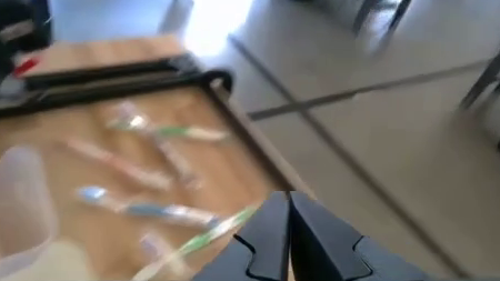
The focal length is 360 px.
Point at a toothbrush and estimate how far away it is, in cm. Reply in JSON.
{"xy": [186, 216], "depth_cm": 47.4}
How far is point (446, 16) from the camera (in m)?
4.102
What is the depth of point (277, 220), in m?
0.084
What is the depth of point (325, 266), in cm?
7.4
